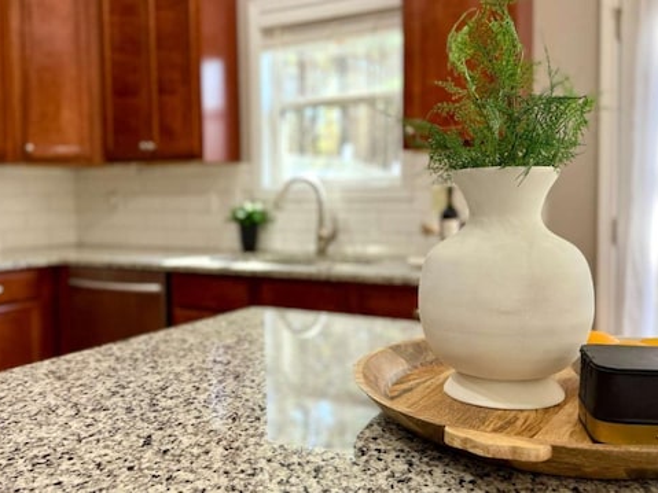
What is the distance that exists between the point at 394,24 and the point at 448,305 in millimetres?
2676

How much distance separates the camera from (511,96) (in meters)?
0.82

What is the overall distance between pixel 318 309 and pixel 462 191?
193 centimetres

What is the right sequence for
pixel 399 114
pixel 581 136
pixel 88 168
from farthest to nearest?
pixel 88 168
pixel 399 114
pixel 581 136

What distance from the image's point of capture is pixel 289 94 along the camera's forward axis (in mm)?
3617

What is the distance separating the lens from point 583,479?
68 cm

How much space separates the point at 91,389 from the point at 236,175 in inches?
109

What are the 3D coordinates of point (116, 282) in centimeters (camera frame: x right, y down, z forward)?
(-104, 17, 328)

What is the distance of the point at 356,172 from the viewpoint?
136 inches

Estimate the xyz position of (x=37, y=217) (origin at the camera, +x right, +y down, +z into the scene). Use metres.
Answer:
(-1.76, -0.17, 4.04)

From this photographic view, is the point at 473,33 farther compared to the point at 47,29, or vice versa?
the point at 47,29

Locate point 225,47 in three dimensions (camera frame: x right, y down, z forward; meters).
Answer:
(-0.54, -1.05, 3.51)

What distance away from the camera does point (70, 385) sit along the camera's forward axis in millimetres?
1040

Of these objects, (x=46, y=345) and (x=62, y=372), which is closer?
(x=62, y=372)

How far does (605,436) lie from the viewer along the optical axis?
27.0 inches

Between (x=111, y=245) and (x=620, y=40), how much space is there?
9.90 ft

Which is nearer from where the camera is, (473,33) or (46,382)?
(473,33)

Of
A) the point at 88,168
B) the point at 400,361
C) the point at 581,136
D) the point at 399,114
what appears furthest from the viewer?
the point at 88,168

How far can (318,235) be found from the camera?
338 cm

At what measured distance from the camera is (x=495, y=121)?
0.81 m

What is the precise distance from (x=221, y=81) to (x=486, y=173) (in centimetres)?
286

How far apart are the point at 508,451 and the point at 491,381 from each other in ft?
0.66

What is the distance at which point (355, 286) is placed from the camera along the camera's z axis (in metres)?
2.69
